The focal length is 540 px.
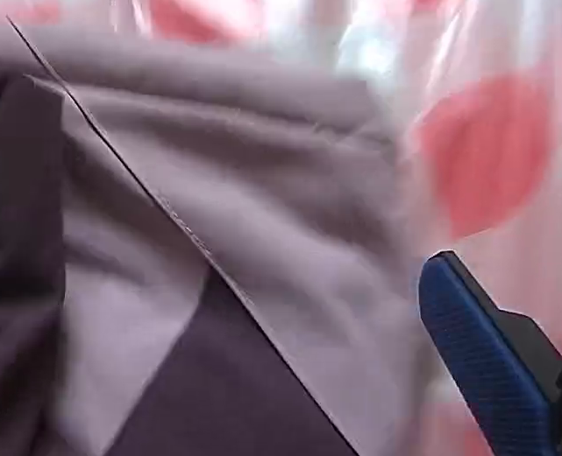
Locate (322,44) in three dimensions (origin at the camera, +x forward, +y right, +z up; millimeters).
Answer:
(244, 21, 85)

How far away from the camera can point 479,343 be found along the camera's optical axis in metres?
0.097

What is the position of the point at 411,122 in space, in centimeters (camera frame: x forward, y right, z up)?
(21.9, 5.5, 4.2)

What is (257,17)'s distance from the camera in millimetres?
252

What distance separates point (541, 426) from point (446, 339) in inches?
1.55

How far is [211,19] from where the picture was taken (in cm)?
25.4

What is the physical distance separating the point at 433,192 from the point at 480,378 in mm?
115

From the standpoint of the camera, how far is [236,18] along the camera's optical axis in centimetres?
25.3

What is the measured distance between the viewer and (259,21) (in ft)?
0.826

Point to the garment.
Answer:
(243, 148)

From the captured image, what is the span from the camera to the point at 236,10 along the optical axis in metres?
0.255

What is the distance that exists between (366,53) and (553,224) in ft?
0.382

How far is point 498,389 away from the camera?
8.8 centimetres

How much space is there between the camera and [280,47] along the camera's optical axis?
24.3 cm
